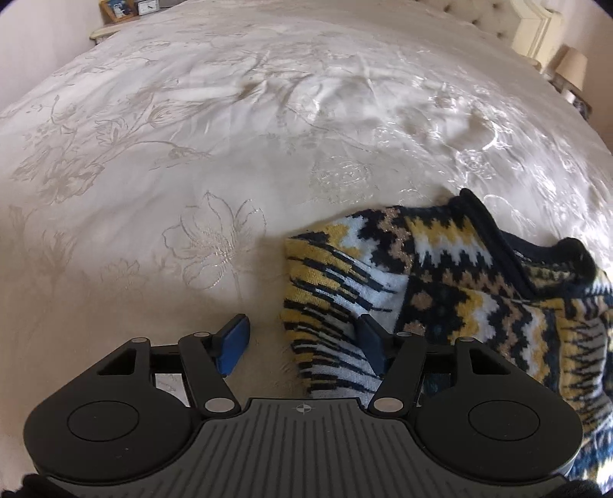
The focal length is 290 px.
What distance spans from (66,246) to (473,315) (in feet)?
0.885

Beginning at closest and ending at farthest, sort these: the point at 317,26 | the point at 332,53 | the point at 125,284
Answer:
the point at 125,284
the point at 332,53
the point at 317,26

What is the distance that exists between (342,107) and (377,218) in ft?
0.550

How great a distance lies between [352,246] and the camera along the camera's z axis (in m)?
0.167

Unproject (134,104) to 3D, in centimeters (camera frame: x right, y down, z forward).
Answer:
(-18.7, -16.8, 24.3)

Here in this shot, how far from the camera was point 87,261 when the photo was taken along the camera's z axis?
14.3cm

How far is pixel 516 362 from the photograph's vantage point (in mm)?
140

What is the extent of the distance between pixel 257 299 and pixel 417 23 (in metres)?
1.090

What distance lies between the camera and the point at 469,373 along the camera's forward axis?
0.067m

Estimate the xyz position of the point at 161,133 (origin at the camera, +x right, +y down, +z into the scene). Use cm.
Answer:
(-12.6, -10.9, 21.6)

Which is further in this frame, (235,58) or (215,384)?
(235,58)

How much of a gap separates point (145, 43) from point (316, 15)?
0.479m

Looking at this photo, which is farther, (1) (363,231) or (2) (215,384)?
(1) (363,231)

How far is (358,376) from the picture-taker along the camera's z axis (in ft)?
0.406

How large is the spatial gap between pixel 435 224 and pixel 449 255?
0.027m

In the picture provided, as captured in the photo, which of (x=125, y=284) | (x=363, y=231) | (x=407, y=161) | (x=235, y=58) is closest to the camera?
(x=125, y=284)

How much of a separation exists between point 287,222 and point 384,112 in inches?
8.32

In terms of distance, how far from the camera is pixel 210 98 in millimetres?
256

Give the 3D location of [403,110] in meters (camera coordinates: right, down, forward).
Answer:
(0.125, -0.178, 0.304)

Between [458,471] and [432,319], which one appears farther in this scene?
[432,319]

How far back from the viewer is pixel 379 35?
0.540m

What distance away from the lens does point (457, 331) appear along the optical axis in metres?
0.145

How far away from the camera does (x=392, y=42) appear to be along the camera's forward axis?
0.517 meters
